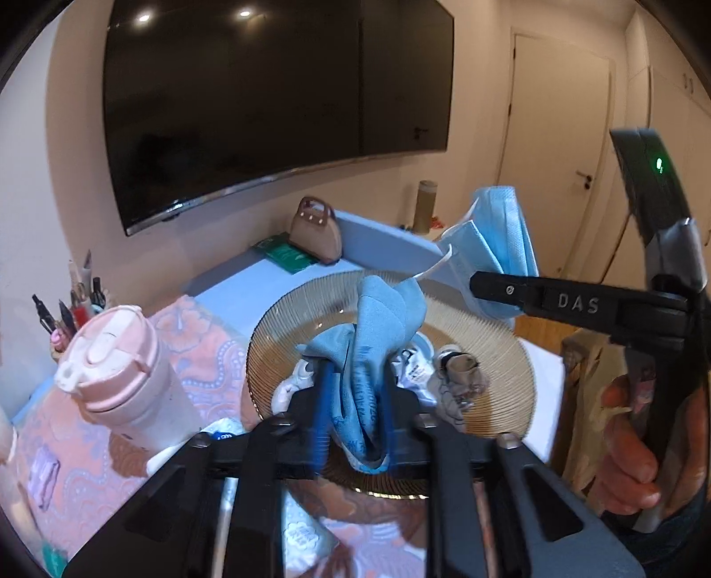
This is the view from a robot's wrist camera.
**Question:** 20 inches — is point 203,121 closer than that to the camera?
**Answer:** Yes.

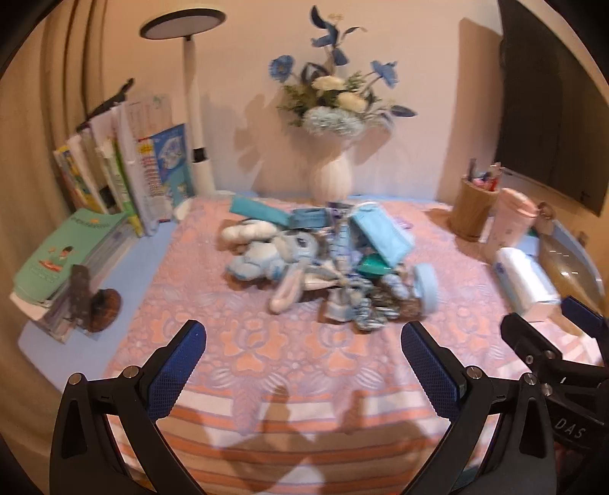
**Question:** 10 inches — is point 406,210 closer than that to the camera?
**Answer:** No.

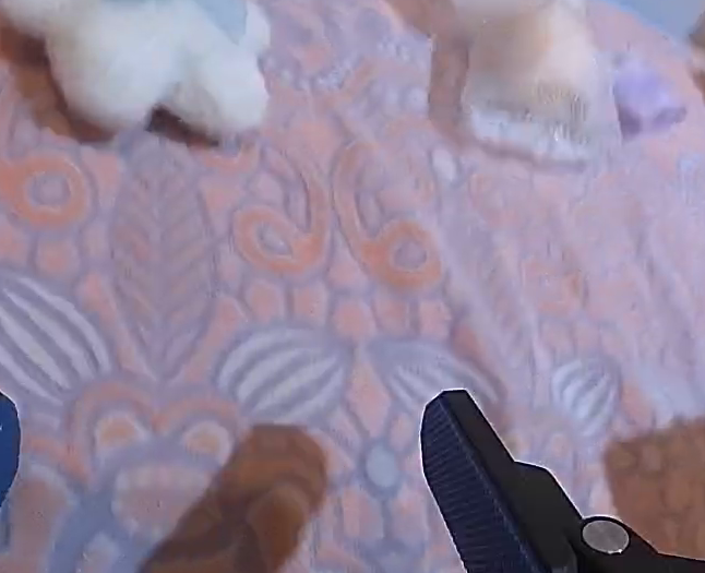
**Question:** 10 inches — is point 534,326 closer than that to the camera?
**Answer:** Yes.

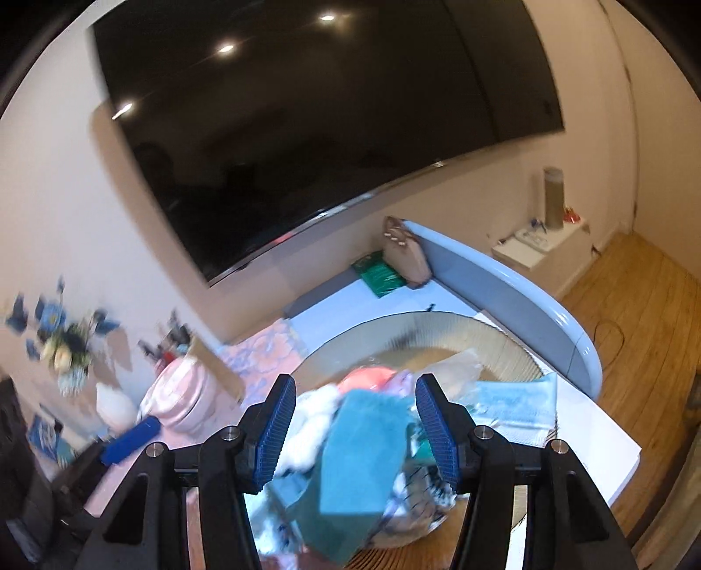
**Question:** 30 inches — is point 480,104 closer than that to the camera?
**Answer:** Yes.

